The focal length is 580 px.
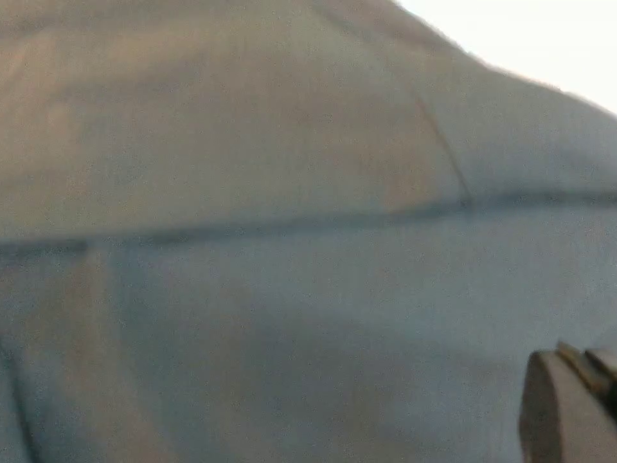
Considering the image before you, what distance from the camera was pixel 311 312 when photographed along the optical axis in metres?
0.27

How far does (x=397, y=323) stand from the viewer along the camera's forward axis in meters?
0.26

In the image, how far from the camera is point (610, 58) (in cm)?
26.4

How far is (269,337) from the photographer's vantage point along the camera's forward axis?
0.881 feet

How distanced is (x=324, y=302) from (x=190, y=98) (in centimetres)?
11.5

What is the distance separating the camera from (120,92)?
282mm

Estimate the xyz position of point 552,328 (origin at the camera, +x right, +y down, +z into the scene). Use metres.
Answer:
(0.112, 0.045, 0.260)

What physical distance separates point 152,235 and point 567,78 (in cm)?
20.7

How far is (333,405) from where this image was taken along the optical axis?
0.875 feet

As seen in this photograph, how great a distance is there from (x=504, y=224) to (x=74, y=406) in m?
0.21

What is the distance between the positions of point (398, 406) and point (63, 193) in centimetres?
18.2

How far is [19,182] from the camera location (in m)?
0.28

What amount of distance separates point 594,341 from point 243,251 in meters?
0.17

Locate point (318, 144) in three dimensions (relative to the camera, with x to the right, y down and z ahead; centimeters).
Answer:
(0.5, -4.1, 27.8)

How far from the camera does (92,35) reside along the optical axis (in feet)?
0.94

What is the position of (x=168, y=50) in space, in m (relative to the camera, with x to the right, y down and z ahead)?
(-0.065, -0.085, 0.282)

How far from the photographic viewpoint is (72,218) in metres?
0.28

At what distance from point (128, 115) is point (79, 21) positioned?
51 mm
